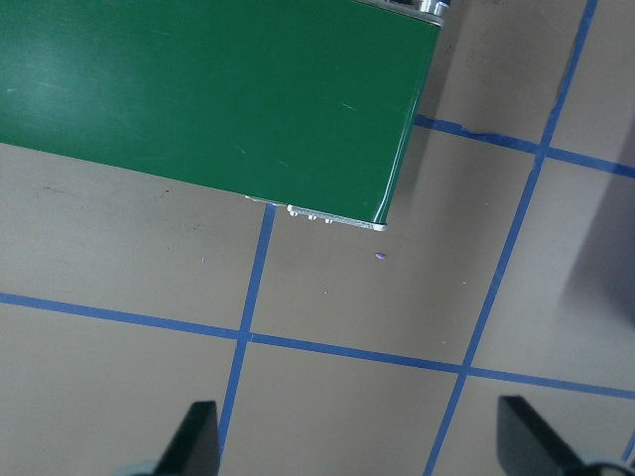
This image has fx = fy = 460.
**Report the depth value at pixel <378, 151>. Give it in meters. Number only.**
0.344

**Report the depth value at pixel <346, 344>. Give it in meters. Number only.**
0.468

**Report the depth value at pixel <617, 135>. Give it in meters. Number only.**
0.435

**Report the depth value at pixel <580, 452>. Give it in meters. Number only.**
0.542

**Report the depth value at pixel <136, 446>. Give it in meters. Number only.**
0.477

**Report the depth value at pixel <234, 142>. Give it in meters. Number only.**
0.331

